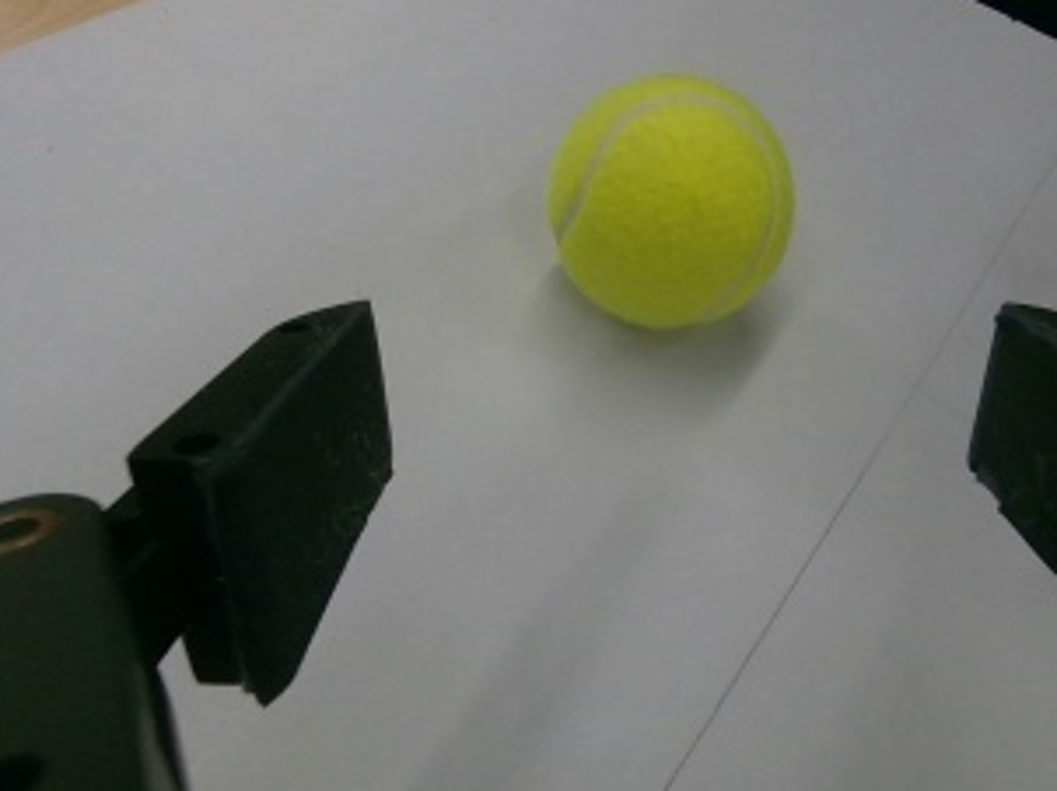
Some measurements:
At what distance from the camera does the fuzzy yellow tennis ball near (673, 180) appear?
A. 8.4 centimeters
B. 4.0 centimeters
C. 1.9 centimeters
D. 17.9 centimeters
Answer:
D.
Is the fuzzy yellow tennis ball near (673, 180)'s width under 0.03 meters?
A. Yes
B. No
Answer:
B.
